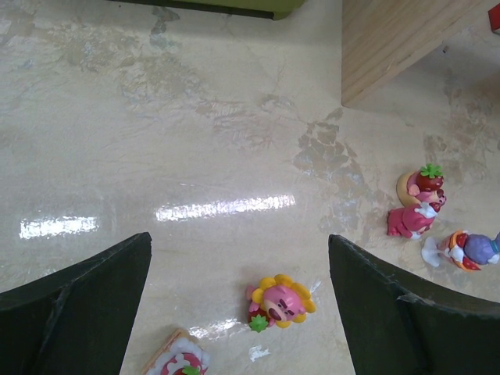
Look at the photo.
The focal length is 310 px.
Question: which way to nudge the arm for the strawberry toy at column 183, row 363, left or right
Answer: Left.

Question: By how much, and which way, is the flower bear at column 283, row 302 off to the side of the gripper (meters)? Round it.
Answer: Right by 0.03m.

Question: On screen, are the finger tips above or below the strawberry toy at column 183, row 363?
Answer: Above.

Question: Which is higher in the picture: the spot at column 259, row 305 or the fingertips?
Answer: The fingertips.

